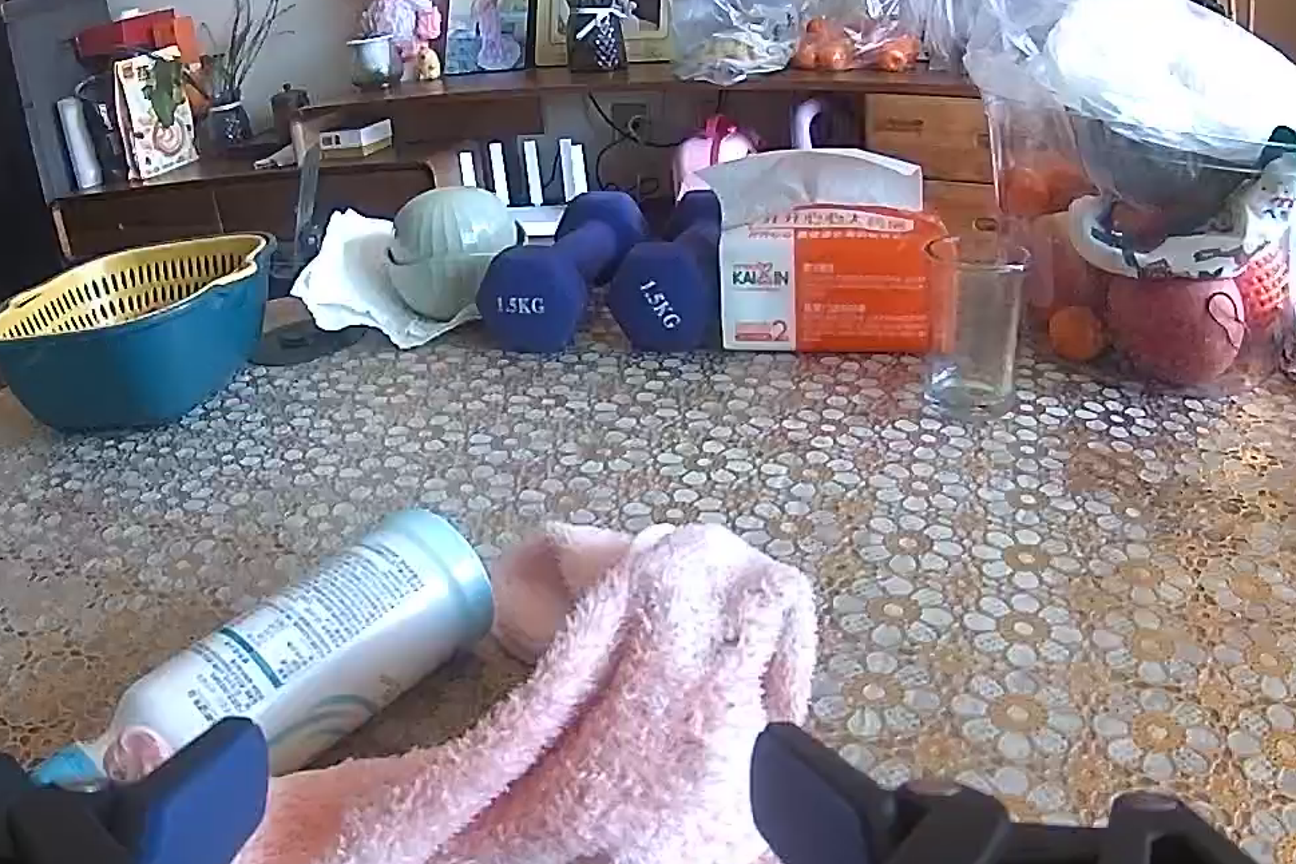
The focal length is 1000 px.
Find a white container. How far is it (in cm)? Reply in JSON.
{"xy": [336, 645], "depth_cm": 28.9}
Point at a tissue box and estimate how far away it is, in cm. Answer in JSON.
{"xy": [819, 277], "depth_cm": 49.7}
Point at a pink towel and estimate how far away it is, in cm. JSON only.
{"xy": [603, 777], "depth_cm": 19.7}
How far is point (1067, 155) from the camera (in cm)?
43.2
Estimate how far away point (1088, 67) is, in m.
0.384
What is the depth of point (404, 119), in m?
1.959
